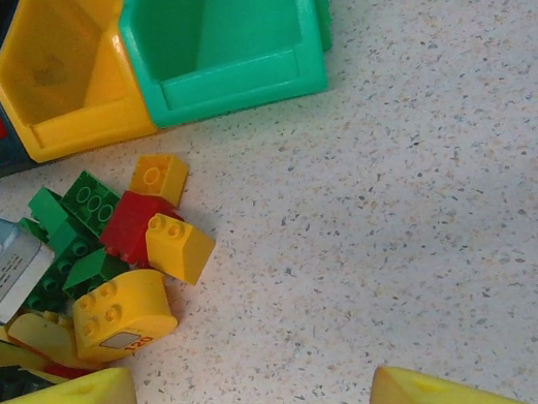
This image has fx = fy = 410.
Gust hitting the yellow bin near x=64, y=85 on its outward-facing side: would it move left or right in the photo? Answer in JSON.
Answer: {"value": "right"}
Would rotating the camera to the left push the green lego near x=90, y=200 further from the centre of view? Answer in JSON.
Answer: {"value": "no"}
